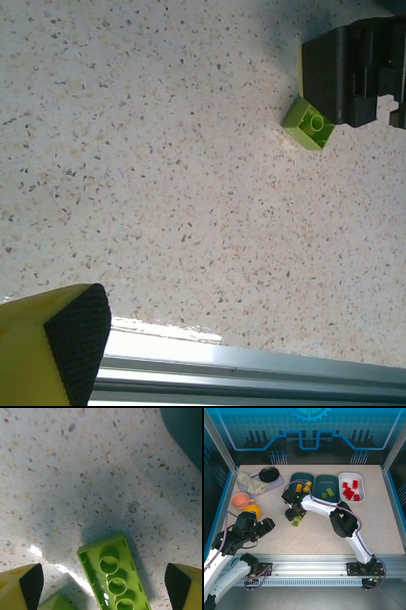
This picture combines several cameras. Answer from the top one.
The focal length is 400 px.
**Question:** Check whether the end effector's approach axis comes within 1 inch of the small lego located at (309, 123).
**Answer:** no

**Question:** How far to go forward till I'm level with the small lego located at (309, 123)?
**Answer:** 0.219 metres

